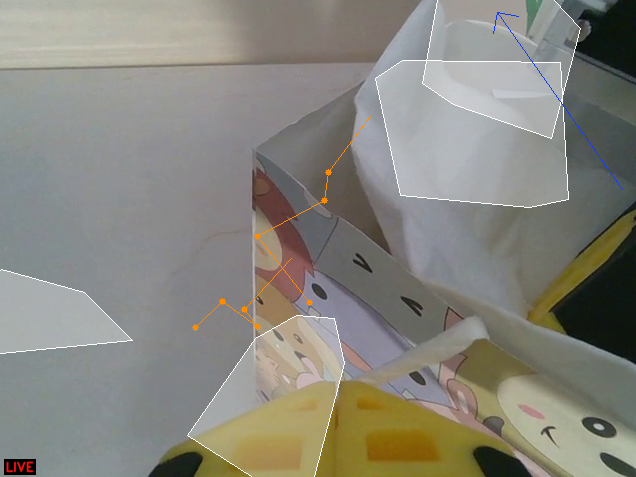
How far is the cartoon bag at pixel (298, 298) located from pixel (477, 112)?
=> around 10.6 cm
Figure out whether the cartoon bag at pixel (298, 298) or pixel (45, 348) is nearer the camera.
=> the cartoon bag at pixel (298, 298)
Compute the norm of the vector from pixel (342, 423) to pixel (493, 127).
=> around 15.0 cm
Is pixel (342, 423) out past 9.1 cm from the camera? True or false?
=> false
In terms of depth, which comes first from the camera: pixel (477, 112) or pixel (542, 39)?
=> pixel (542, 39)
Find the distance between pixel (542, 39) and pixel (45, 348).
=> around 37.4 cm
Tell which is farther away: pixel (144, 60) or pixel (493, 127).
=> pixel (144, 60)
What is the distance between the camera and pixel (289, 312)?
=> around 16.9 cm
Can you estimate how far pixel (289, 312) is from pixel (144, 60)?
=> around 52.7 cm
